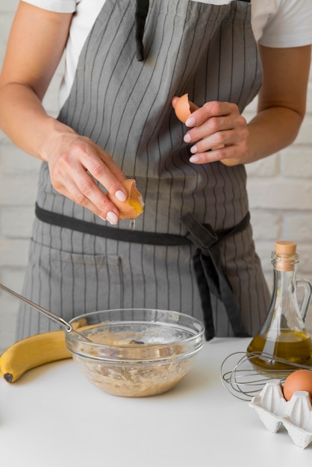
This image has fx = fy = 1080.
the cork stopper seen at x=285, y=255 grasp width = 0.03 m
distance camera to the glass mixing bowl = 1.56 m
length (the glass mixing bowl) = 0.19 m
